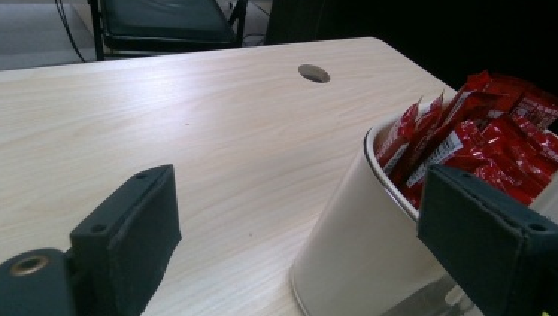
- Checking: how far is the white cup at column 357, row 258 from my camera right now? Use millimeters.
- ~166 mm
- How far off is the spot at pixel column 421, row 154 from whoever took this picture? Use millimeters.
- ~171 mm
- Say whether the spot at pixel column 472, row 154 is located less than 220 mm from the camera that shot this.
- yes
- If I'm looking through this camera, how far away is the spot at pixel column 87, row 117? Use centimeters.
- ~30.2 cm
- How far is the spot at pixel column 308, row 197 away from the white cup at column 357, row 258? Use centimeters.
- ~14.3 cm
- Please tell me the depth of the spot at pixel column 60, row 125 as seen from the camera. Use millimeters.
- ~286 mm
